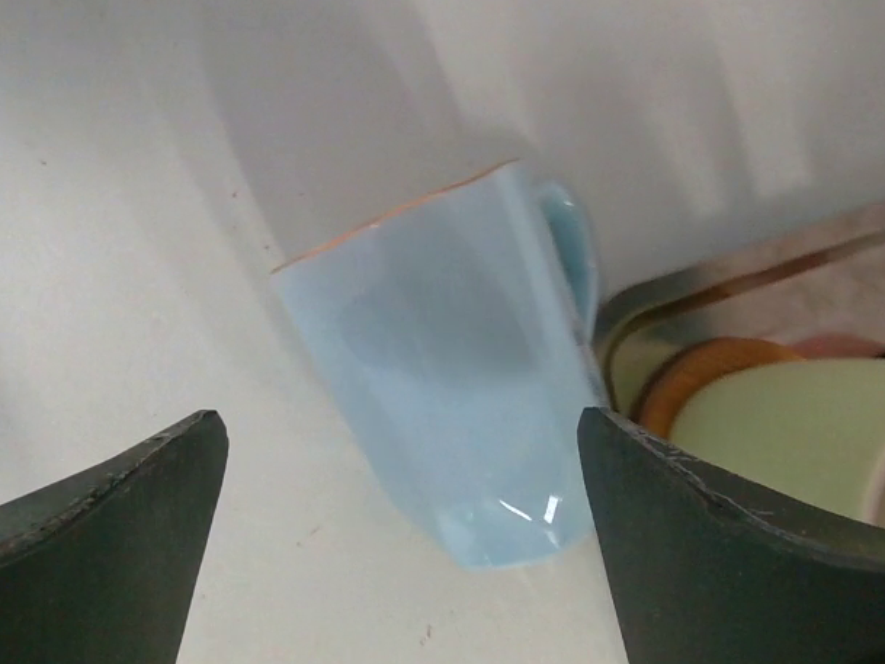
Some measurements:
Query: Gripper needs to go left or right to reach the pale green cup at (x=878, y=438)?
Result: right
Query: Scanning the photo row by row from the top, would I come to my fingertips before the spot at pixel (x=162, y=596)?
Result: yes
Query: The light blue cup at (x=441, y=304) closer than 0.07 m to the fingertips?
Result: yes
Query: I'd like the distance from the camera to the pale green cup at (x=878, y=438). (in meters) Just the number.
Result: 0.149
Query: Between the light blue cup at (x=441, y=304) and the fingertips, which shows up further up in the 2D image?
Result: the light blue cup at (x=441, y=304)
